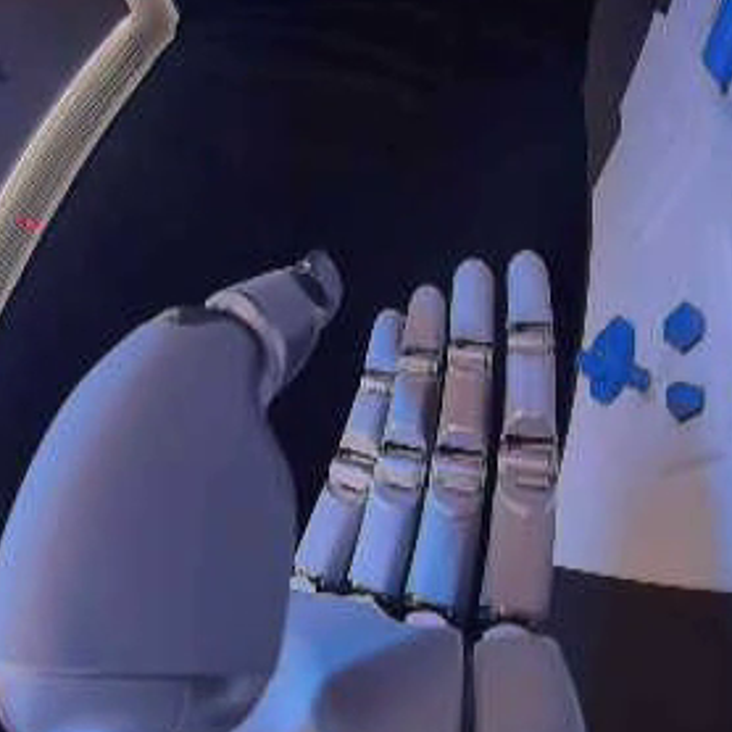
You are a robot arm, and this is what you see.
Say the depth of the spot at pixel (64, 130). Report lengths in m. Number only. 1.06
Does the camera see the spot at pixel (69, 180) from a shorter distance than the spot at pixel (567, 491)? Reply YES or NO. NO
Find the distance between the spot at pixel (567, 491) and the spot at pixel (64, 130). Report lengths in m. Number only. 1.88
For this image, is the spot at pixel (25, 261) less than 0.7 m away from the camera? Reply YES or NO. NO
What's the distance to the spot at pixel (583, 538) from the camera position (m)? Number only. 0.26
